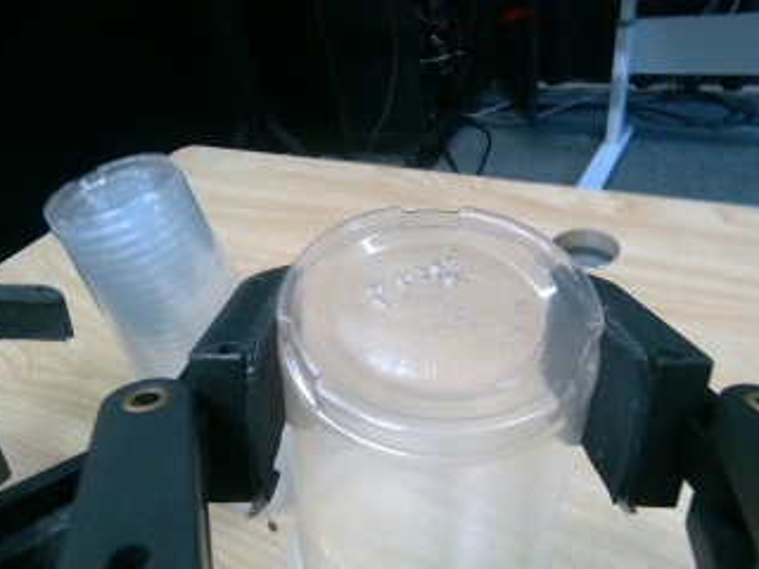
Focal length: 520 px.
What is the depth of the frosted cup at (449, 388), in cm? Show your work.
Actual span: about 4.7 cm
Edges: (285, 388), (591, 388)
Span in pixels = 591 - 285 = 306 px
Depth = focal length * actual span / span in pixels = 520 * 4.7 / 306 = 8.0 cm
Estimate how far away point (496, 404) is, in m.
0.072
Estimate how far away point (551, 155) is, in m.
1.747
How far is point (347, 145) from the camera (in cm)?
174.6
